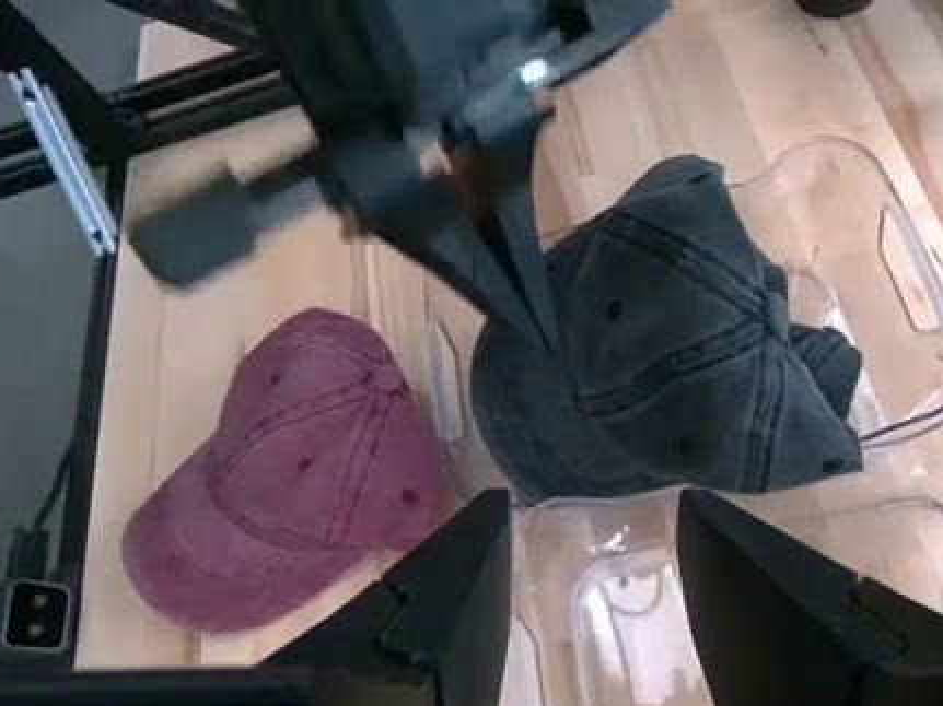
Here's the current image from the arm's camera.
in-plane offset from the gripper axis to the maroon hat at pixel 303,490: left: 14.7 cm; down: 13.9 cm
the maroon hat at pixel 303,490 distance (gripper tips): 33.4 cm
